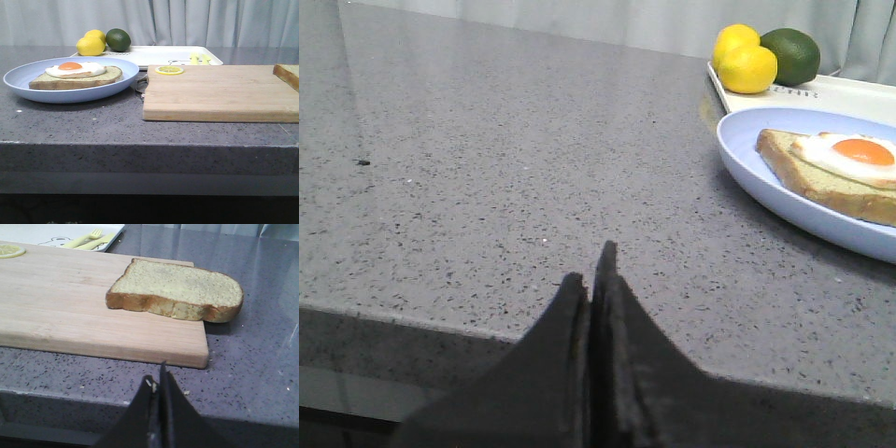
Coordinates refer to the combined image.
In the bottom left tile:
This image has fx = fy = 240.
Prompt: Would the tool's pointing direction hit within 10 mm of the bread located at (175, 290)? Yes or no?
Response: no

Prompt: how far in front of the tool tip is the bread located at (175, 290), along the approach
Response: About 15.9 cm, forward only.

